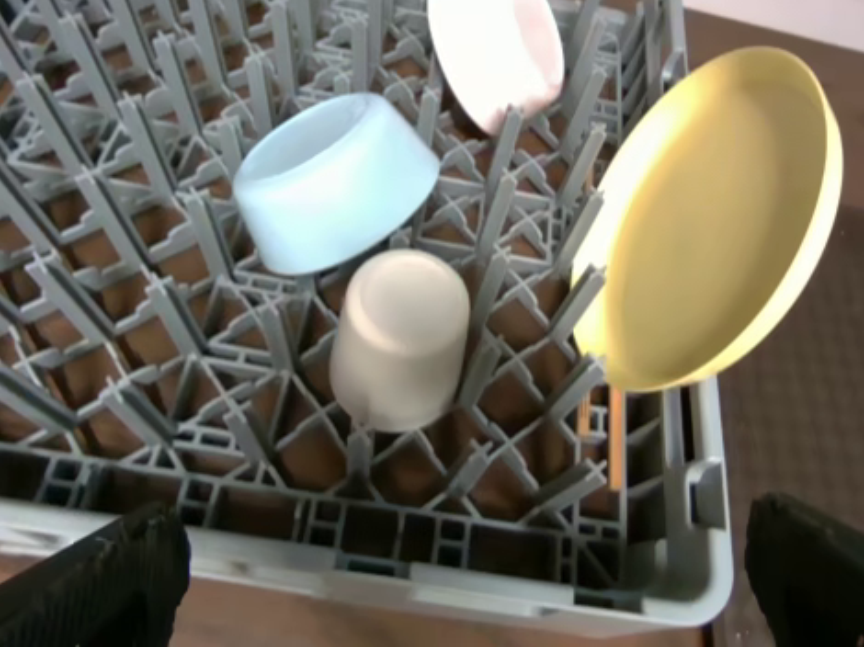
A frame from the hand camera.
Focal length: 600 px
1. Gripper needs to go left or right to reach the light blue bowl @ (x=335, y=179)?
Going by the photo, left.
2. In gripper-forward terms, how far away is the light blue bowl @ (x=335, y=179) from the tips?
About 0.219 m, forward only.
